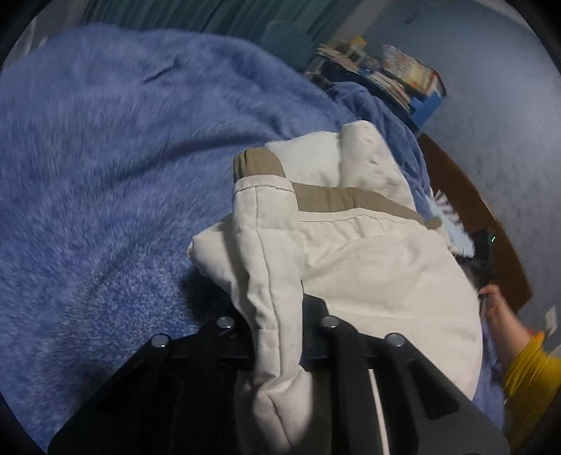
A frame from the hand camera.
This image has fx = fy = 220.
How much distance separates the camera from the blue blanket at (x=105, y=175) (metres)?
The camera is 0.105 metres from the blue blanket at (x=105, y=175).

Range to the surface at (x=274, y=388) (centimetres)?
Around 6.5 centimetres.

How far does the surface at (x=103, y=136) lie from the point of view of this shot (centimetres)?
Approximately 11.0 centimetres.

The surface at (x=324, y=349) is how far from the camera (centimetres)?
It's roughly 7.1 centimetres from the lens.

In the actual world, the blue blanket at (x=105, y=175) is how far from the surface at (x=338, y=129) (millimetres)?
Just about 559 millimetres.

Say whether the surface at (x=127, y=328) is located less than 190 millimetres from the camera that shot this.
yes

